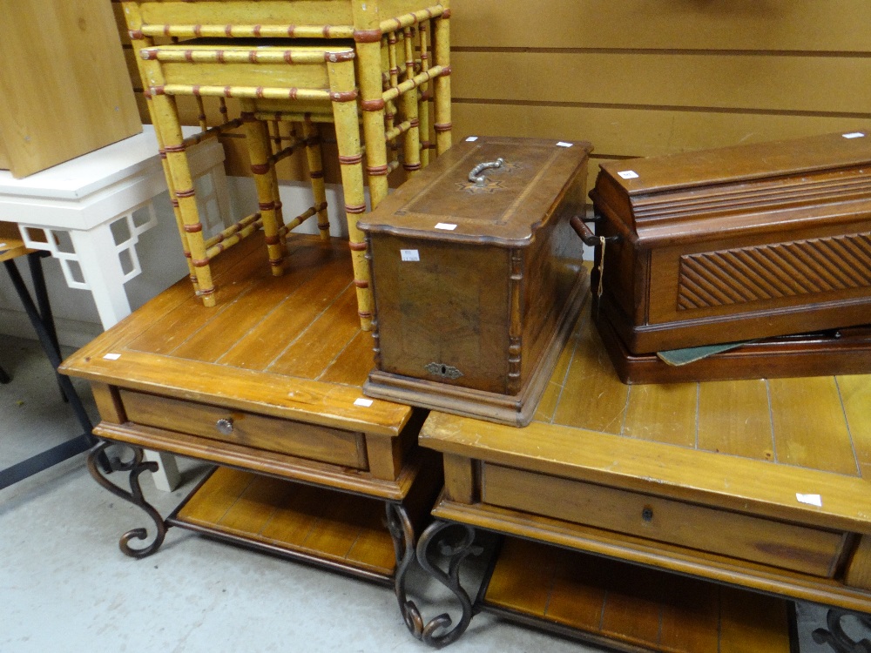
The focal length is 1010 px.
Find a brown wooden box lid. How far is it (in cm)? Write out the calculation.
Pixel: (489, 202)
Edges: (360, 226), (591, 150)
Span in pixels = sqrt((591 - 360)**2 + (226 - 150)**2) = 243 px
Actual span ~ 38.1 cm
Depth = focal length * actual span / span in pixels = 1010 * 38.1 / 243 = 158.4 cm
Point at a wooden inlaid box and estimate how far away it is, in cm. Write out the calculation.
Pixel: (476, 278)
Edges: (437, 406), (521, 139)
Span in pixels = sqrt((521 - 437)**2 + (406 - 139)**2) = 280 px
Actual span ~ 42.8 cm
Depth = focal length * actual span / span in pixels = 1010 * 42.8 / 280 = 154.4 cm
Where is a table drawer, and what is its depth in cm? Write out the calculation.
Pixel: (664, 521)
Edges: (481, 481), (839, 557)
Span in pixels = sqrt((839 - 481)**2 + (557 - 481)**2) = 366 px
Actual span ~ 53.9 cm
Depth = focal length * actual span / span in pixels = 1010 * 53.9 / 366 = 148.7 cm
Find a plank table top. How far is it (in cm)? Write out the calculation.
Pixel: (254, 341)
Edges: (77, 352), (369, 344)
Span in pixels = sqrt((369 - 77)**2 + (352 - 344)**2) = 292 px
Actual span ~ 51.4 cm
Depth = focal length * actual span / span in pixels = 1010 * 51.4 / 292 = 177.8 cm
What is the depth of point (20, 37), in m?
1.87
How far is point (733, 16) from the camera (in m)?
1.76
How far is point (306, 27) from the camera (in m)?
1.59
